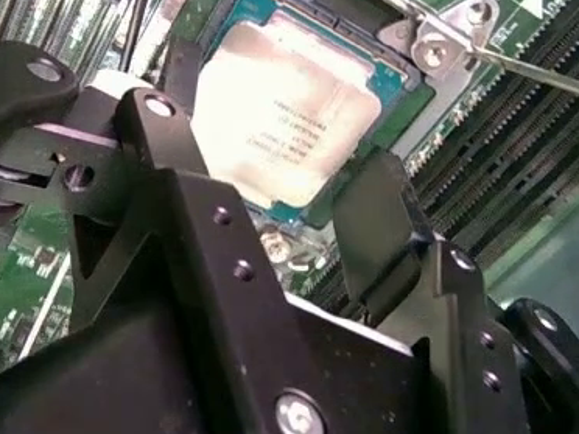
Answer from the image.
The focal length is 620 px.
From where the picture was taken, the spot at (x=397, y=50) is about 15.0 centimetres away.
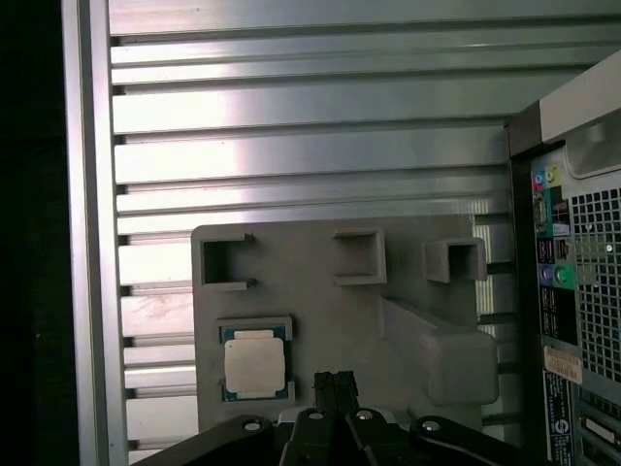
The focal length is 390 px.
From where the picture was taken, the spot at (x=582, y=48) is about 30.9 centimetres away.
